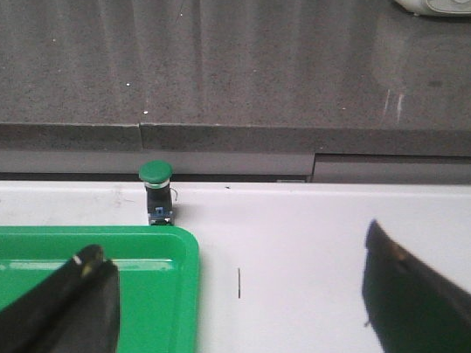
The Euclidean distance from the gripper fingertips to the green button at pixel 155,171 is 38 centimetres.
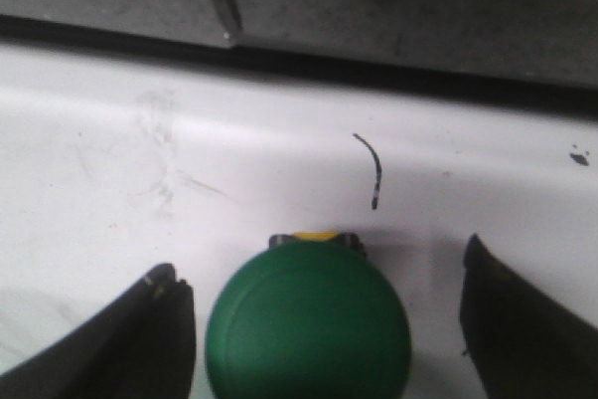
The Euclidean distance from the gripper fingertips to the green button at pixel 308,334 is 3 centimetres.
